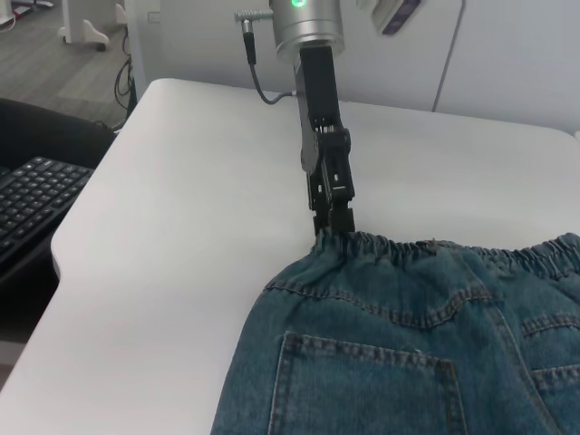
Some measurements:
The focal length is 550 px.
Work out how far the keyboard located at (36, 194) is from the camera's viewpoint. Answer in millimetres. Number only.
726
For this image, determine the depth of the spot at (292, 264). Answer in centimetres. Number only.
43.6
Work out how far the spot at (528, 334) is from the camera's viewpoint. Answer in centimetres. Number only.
39.5
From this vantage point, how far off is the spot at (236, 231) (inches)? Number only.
19.0
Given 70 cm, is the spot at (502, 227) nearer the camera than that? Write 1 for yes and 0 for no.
1
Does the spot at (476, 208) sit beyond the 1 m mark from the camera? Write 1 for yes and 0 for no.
0
